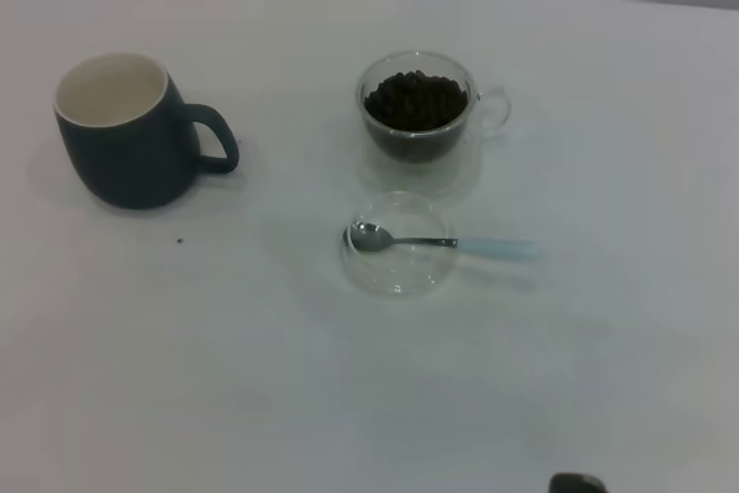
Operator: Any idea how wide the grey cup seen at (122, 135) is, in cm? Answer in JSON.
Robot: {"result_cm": 9.2}
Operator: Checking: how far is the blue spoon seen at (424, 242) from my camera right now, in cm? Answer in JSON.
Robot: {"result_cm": 56.7}
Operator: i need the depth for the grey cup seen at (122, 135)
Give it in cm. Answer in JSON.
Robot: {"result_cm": 53.2}
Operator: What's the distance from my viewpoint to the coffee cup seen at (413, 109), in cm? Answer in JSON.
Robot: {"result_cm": 55.6}
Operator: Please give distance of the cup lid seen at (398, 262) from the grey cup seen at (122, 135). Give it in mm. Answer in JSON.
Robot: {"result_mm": 206}
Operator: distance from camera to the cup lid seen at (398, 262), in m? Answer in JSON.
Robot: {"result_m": 0.558}
